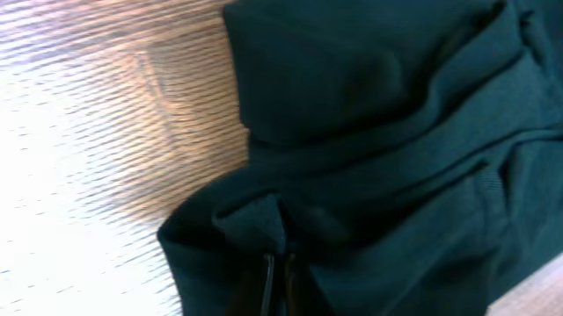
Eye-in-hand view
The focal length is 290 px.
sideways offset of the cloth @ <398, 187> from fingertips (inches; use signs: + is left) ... -2
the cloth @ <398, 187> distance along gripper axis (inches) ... 2
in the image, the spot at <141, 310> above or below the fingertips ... below
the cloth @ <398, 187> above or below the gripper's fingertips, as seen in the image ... above
